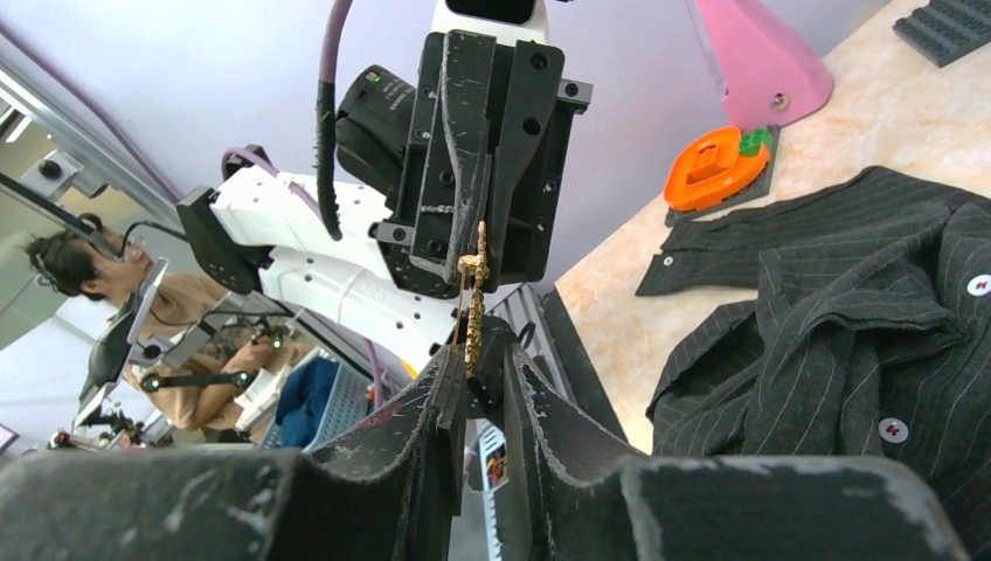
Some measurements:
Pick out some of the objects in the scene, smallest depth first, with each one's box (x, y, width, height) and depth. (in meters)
1. black striped shirt: [638, 167, 353, 388]; 0.241 m
2. pink plastic object: [686, 0, 147, 132]; 0.591 m
3. green toy brick: [739, 127, 35, 30]; 0.595 m
4. orange plastic object: [664, 126, 107, 86]; 0.626 m
5. dark blue cloth: [275, 359, 64, 89]; 0.934 m

